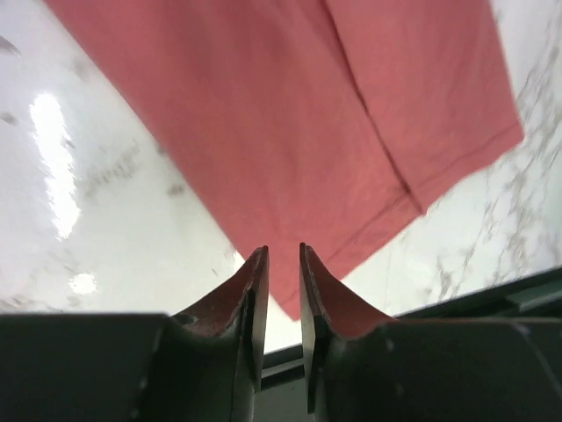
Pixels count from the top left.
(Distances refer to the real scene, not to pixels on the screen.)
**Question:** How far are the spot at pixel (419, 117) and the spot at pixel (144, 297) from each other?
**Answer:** 23.3 cm

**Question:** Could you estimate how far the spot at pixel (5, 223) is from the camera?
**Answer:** 17.7 cm

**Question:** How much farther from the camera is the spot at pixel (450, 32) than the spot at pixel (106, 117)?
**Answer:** 6.8 cm

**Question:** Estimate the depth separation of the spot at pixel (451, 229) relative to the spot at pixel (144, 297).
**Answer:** 9.5 cm

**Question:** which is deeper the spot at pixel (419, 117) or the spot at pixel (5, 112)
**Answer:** The spot at pixel (419, 117)

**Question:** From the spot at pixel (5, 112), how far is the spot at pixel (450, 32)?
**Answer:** 28.2 cm

